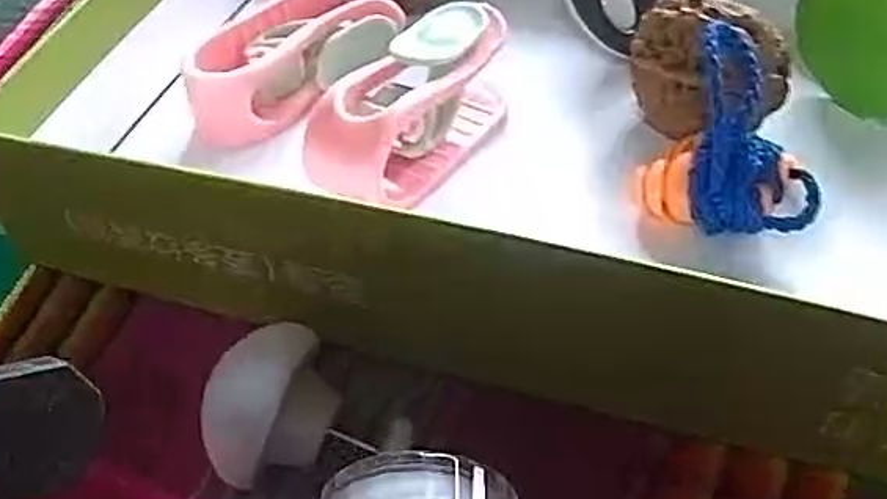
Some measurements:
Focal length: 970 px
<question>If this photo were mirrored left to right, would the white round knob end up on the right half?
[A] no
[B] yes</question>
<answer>B</answer>
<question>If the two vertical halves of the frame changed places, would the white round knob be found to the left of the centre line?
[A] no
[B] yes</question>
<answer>A</answer>
